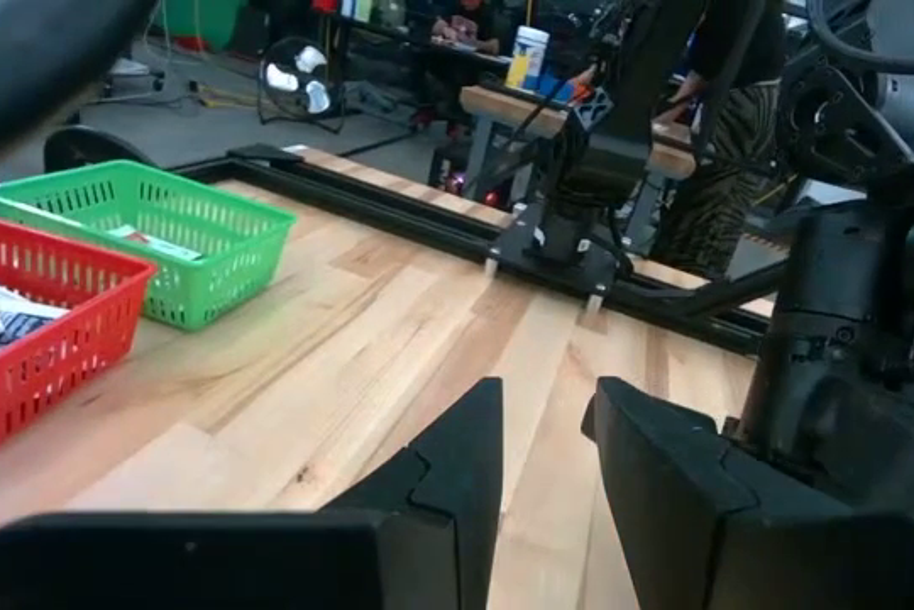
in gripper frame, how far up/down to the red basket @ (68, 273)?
Down: 3.1 cm
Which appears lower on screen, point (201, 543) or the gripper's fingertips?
Point (201, 543)
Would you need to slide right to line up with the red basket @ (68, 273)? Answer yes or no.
No
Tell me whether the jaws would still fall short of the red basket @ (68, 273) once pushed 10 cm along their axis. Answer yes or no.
Yes
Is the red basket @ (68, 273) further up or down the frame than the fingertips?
Up
